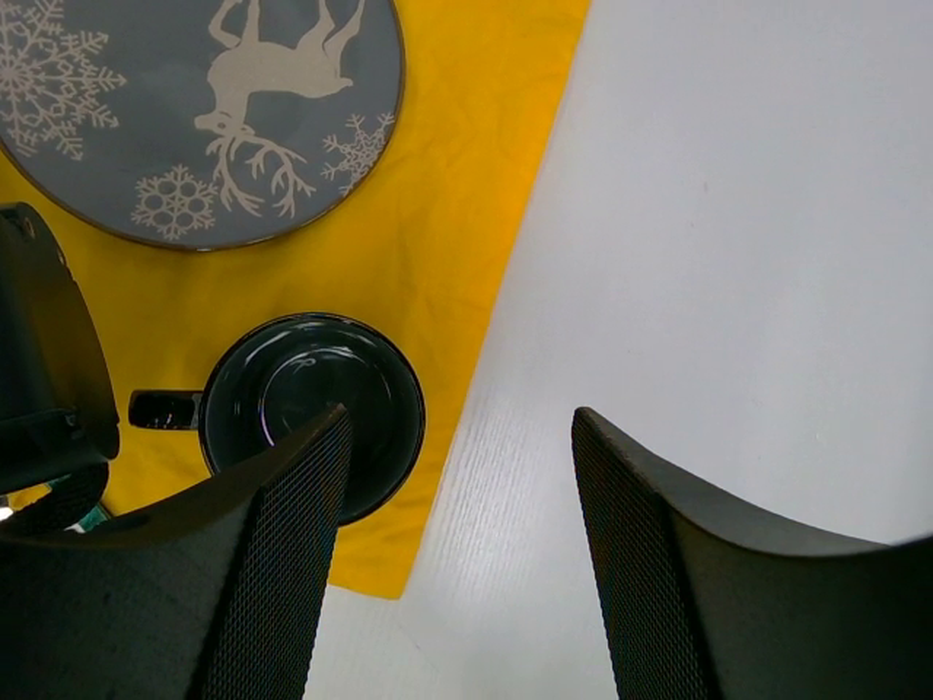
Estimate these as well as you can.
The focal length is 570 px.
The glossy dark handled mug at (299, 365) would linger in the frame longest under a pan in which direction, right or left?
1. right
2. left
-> 2
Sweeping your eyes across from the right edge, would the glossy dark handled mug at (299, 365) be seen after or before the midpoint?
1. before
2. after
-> 2
